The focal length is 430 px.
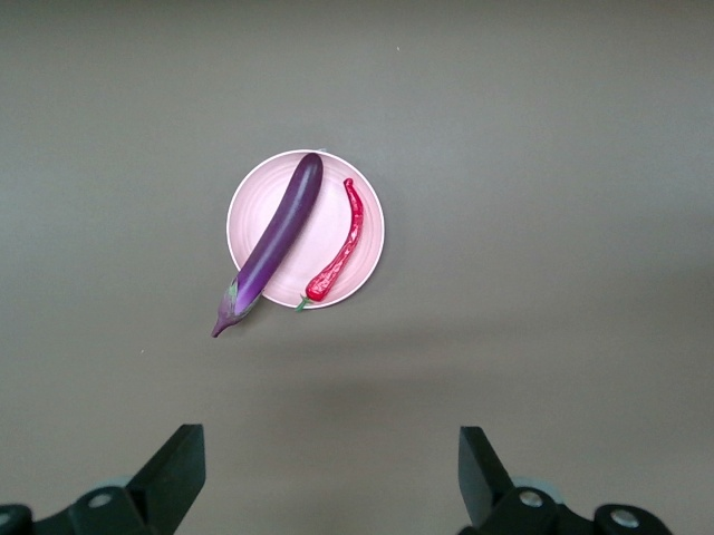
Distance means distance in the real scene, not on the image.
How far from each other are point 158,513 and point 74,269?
1.868 feet

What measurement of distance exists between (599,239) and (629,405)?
0.229 metres

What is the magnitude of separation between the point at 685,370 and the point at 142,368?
732 millimetres

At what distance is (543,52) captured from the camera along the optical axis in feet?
1.767

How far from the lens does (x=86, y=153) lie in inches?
22.15

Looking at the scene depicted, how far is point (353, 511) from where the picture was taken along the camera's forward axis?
1.958ft

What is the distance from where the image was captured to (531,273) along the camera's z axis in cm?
56.4

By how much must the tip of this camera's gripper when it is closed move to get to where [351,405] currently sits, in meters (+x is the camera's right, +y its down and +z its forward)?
(-0.001, 0.118, 0.420)

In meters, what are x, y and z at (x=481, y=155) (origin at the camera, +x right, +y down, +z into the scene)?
(0.155, -0.150, 0.552)

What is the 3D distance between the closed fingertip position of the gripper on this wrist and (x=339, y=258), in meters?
0.392

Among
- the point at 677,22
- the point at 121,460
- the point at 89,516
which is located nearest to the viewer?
the point at 89,516

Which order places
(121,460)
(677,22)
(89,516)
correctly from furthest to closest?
(121,460) > (677,22) > (89,516)

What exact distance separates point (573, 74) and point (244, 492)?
2.316 feet

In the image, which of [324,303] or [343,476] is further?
[343,476]

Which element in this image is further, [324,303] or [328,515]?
[328,515]

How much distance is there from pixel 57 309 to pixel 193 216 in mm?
229

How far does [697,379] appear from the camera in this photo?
0.572 meters

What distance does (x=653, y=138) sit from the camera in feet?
1.787

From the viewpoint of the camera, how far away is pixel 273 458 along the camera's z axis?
1.948ft

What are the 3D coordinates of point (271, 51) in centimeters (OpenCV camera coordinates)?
(-11.3, -28.1, 54.7)

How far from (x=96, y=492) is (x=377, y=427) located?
1.682 ft

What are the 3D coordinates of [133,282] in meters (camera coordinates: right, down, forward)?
(-0.305, 0.014, 0.577)

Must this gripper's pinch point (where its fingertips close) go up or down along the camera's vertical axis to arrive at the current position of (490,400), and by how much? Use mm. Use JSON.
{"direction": "down", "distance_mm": 111}

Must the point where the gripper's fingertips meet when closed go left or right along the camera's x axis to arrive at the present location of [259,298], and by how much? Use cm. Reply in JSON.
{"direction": "left", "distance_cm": 12.3}

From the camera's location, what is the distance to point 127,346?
0.585 m

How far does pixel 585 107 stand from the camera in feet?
1.783
